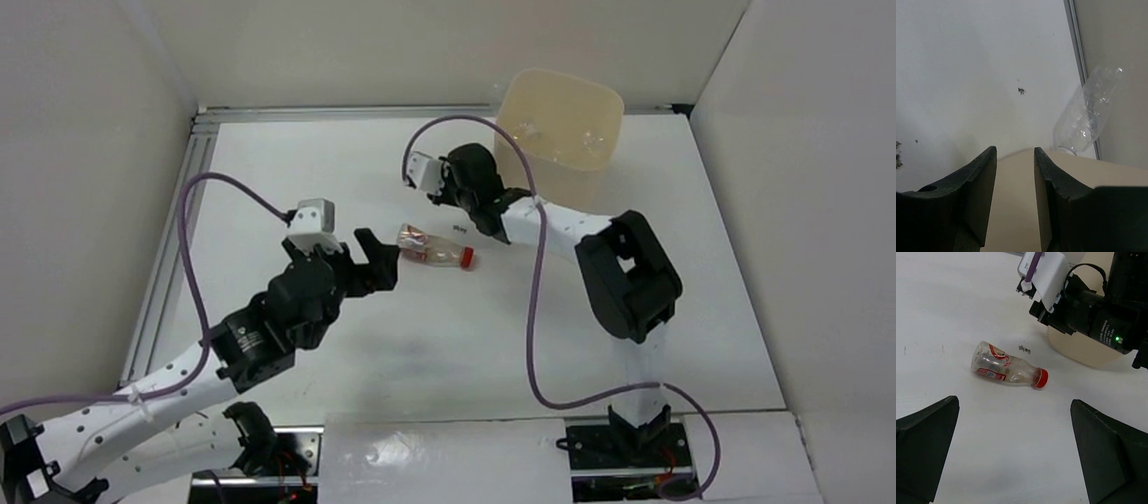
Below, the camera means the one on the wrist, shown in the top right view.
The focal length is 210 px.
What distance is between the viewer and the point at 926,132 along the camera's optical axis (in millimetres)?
198

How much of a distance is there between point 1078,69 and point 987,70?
0.206 metres

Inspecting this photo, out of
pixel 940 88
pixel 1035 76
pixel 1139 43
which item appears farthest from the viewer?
pixel 1139 43

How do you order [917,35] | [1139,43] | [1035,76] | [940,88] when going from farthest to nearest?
[1139,43], [1035,76], [940,88], [917,35]

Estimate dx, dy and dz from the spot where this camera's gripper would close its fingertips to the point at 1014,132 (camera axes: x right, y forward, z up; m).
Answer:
(-0.005, 0.132, 0.010)

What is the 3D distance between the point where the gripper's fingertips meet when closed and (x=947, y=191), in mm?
83

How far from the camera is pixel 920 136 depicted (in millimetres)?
195

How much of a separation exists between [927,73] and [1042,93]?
168mm

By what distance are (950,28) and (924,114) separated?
0.088 metres

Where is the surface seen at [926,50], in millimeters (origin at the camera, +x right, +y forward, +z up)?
(-87, 186, 69)

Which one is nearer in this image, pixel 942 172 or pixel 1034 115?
pixel 942 172

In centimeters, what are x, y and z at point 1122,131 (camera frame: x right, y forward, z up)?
(22.6, 46.3, -1.1)

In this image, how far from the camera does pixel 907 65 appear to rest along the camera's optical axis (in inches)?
6.98

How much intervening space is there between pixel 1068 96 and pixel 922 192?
325 millimetres

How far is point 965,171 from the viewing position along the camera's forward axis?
96 millimetres

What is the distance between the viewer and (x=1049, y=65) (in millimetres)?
313

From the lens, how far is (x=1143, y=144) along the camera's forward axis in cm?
44.7

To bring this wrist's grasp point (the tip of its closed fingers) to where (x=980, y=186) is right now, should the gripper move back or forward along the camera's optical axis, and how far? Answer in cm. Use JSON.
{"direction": "back", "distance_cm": 4.7}

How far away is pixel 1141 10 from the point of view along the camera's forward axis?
30.6 cm

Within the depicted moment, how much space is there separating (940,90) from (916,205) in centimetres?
17.4

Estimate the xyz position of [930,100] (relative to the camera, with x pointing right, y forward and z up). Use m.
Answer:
(-0.087, 0.196, 0.024)

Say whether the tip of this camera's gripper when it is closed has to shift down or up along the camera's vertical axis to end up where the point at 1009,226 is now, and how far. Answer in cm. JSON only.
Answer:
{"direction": "down", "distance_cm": 6.0}

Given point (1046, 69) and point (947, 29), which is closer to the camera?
point (947, 29)

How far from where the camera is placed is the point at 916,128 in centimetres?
19.1

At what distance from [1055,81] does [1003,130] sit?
0.415 feet

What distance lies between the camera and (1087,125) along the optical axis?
430 mm
